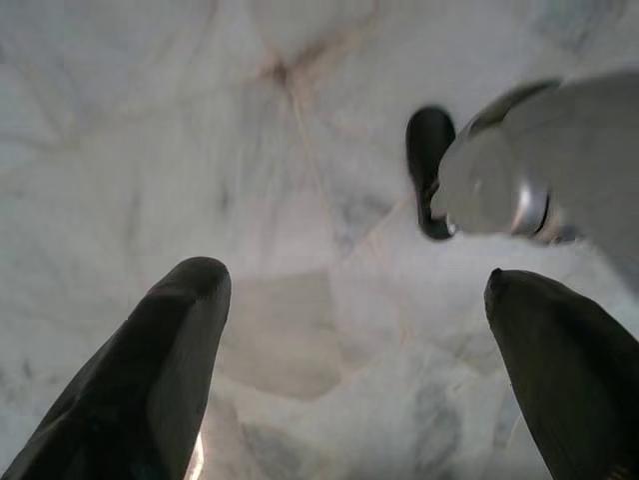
The z-distance from the camera to the surface at 227,195 is 63.9 cm.
Going straight from the surface at 267,188 to the surface at 227,195 covers 6.6 cm.
Comparing the surface at 264,223 with the surface at 503,27, the nearer to the camera is the surface at 503,27.
From the viewpoint of this photo, the surface at 571,465 is 6.8 cm away.
Looking through the camera, the surface at 267,188 is about 62.9 cm away.
In this image, the depth of the surface at 212,296 is roughly 8.4 cm.
The distance from the camera to the surface at 46,312 is 80.9 cm.
